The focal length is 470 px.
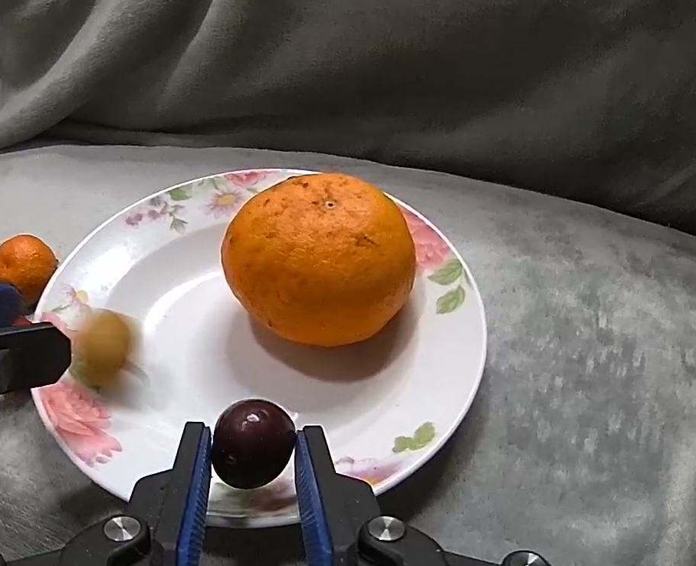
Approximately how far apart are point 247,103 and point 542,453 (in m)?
0.266

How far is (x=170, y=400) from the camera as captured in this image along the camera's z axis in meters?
0.169

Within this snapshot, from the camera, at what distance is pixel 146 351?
0.599ft

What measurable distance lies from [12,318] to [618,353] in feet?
0.872

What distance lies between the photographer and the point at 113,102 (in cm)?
30.7

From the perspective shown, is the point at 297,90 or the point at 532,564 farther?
the point at 297,90

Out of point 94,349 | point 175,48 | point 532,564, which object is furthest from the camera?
point 175,48

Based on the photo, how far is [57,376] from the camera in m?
0.115

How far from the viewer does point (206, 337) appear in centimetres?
19.4

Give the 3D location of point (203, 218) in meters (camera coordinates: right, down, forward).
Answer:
(-0.071, -0.033, 0.226)

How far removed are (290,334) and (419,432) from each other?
5.9 cm

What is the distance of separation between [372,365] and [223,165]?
0.593ft

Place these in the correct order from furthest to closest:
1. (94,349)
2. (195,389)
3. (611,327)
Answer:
(611,327) → (195,389) → (94,349)

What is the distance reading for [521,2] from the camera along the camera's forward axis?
22.1 cm

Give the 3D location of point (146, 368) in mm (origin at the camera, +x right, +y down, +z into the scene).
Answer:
(-81, 35, 177)

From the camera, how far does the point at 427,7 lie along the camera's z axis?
0.234 m

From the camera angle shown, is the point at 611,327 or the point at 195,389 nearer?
the point at 195,389

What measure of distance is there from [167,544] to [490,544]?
0.115 meters

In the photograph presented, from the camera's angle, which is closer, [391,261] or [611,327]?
[391,261]

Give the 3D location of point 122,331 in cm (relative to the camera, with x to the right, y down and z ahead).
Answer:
(-8.1, 1.7, 15.6)

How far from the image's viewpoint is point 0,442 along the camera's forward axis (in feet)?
0.482

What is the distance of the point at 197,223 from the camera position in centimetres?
22.5

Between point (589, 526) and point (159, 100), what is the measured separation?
1.152 ft
